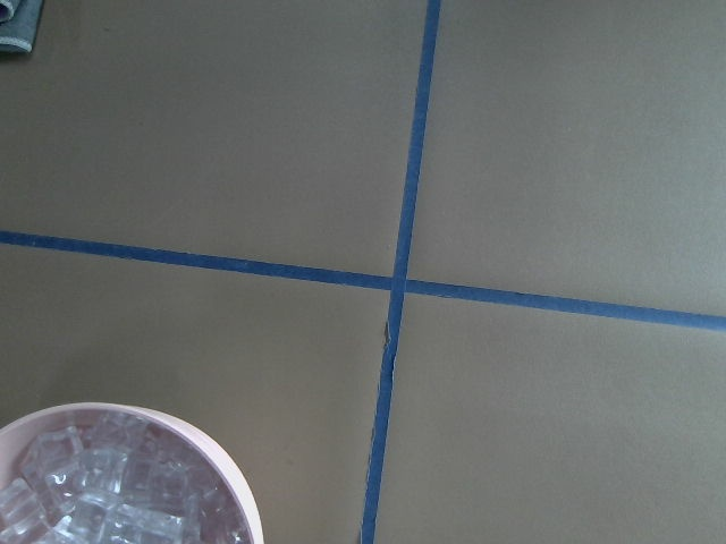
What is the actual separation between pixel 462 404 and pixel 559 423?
7.0 cm

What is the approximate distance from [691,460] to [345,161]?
33.1cm

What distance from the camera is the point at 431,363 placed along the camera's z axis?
386 millimetres

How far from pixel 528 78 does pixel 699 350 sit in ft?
0.777

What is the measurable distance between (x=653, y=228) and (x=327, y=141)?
25.3 centimetres

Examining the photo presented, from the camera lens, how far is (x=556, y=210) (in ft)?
1.285

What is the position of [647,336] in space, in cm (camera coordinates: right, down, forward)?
(20.4, 4.8, 37.9)

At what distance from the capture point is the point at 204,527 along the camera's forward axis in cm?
33.5

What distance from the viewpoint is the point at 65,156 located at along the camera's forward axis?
1.377 feet

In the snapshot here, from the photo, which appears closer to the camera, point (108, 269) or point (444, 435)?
point (444, 435)

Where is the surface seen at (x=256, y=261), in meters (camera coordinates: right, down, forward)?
(-0.082, -0.007, 0.401)

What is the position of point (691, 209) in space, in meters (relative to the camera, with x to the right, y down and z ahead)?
(0.241, -0.045, 0.386)

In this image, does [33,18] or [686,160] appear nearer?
[686,160]

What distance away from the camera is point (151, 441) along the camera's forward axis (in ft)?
1.112

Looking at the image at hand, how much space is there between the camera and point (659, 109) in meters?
0.395

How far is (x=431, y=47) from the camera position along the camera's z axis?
410 millimetres

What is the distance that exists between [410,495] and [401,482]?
0.037 ft

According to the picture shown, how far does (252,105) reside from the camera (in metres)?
0.414

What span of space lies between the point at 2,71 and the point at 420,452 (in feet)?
1.486

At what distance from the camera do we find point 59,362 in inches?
15.86
